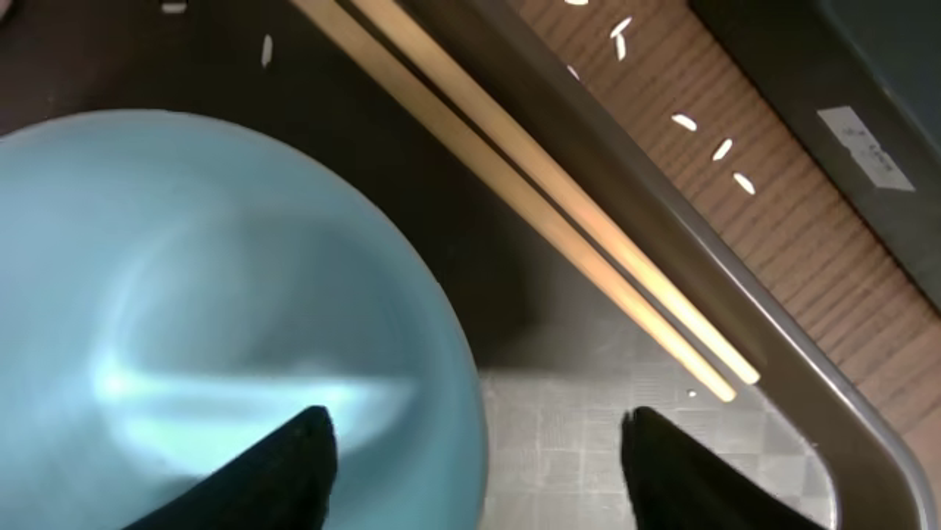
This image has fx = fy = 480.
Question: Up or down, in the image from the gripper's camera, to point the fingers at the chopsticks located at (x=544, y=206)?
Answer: up

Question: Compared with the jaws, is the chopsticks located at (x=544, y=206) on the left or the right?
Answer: right

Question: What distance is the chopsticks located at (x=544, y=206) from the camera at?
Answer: 0.122 meters

